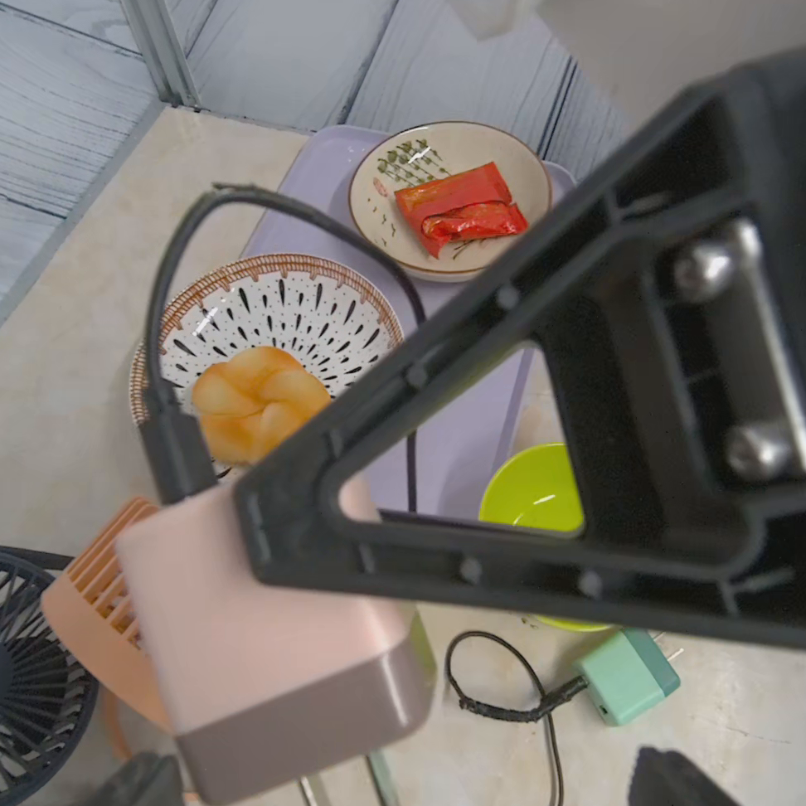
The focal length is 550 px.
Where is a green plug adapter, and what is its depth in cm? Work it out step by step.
Location: (628, 672)
Edges: (593, 698), (660, 651)
Size in pixels = sqrt((660 - 593)^2 + (698 - 651)^2) = 82 px
True size ≈ 4.8 cm
Distance from the camera = focal length * true size / size in pixels = 550 * 4.8 / 82 = 32.2 cm
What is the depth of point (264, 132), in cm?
57.7
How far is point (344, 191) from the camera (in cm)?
51.6
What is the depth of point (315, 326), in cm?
44.3
